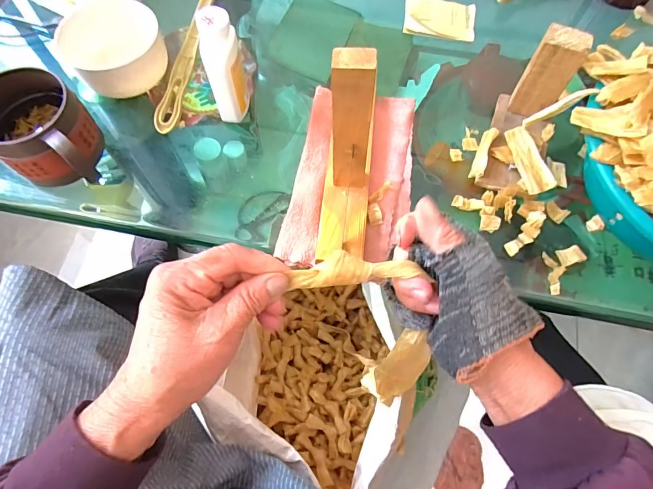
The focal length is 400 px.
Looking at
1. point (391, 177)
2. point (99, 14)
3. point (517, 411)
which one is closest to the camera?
point (517, 411)

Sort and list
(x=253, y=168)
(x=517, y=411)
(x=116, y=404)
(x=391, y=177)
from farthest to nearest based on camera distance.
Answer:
(x=253, y=168) > (x=391, y=177) > (x=517, y=411) > (x=116, y=404)

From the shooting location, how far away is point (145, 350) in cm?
22.1

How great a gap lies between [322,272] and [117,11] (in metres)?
0.472

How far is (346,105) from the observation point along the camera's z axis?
30.6cm

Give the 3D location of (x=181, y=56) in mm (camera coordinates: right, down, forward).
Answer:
(-181, -234, 500)

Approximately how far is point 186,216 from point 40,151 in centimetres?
38.3

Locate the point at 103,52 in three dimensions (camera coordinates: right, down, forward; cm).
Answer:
(-27.4, -23.7, 49.4)

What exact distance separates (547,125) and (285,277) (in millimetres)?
369

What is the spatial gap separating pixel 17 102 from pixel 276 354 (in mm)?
492

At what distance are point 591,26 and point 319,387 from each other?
706 mm

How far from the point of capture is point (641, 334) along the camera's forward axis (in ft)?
2.747

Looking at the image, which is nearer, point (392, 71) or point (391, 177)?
point (391, 177)

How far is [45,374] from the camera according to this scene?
35.9cm

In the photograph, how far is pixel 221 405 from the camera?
503mm

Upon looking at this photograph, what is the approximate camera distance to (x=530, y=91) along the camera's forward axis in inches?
17.35

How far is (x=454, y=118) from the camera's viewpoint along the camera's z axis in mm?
757

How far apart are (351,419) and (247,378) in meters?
0.181

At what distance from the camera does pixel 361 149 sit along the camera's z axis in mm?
361

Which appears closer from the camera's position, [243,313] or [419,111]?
[243,313]

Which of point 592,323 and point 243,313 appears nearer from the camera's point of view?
point 243,313

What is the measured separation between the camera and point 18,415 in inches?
13.31

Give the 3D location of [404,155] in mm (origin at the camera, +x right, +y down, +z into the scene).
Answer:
(88, -100, 452)
